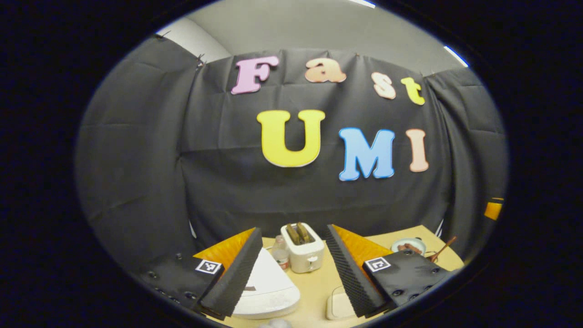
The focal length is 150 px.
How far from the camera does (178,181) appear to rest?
724 mm

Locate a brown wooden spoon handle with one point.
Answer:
(442,249)

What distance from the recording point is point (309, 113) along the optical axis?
73.1 cm

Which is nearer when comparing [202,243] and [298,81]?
[298,81]

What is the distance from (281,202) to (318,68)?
0.97 metres

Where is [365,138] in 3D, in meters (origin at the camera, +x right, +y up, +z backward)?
(0.420, 0.173, -0.740)

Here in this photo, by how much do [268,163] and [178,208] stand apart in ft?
2.26

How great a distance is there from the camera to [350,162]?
2.470ft

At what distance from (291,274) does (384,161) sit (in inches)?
32.71

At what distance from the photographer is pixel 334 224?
2.633ft

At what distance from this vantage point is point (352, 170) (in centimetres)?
75.8

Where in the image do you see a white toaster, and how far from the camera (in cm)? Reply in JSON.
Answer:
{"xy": [303, 248], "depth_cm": 47.8}

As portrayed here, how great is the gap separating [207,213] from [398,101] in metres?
1.54

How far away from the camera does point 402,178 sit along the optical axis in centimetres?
74.2

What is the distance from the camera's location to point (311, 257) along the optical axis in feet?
1.45

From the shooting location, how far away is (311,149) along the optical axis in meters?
0.75

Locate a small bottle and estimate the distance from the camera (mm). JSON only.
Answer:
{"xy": [280, 256], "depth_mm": 459}

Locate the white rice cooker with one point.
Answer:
(268, 284)

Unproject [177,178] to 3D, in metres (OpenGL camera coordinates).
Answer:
(-0.726, -0.096, -0.723)
